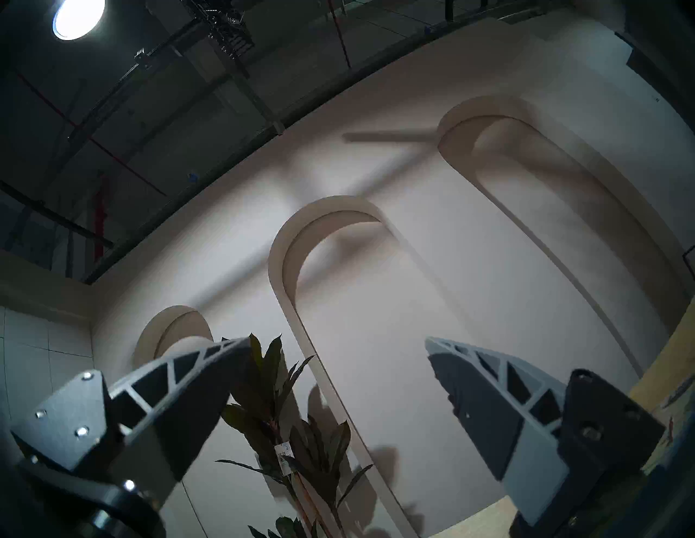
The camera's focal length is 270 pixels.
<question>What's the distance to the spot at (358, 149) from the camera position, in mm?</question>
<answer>It's about 1769 millimeters away.</answer>
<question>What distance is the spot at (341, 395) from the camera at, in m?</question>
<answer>Depth: 1.422 meters.</answer>
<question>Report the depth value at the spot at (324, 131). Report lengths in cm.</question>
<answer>Its depth is about 192.8 centimeters.</answer>
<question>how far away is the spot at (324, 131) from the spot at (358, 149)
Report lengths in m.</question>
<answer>About 0.359 meters, straight-line.</answer>
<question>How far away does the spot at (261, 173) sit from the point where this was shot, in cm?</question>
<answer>It's roughly 195.1 centimeters from the lens.</answer>
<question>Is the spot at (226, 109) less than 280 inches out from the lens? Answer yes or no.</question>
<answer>yes</answer>
